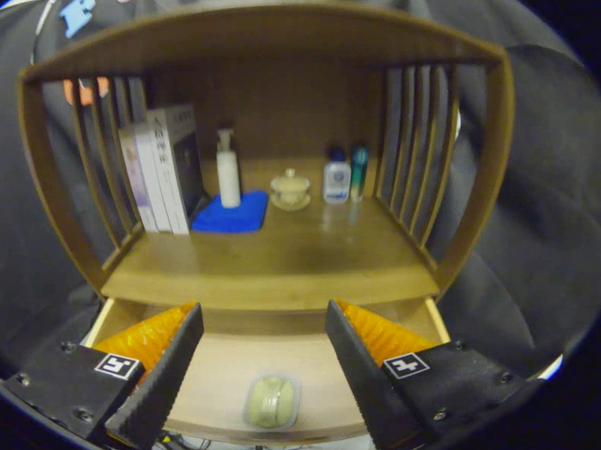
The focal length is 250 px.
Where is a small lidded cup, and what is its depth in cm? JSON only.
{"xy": [290, 190], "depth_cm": 48.5}
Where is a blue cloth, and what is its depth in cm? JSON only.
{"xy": [231, 214], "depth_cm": 46.8}
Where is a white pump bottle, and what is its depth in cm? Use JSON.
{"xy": [228, 171], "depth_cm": 49.6}
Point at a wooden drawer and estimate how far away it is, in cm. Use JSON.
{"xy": [231, 369], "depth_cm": 29.6}
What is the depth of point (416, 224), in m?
0.40
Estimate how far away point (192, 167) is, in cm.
48.9
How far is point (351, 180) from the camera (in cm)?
52.5
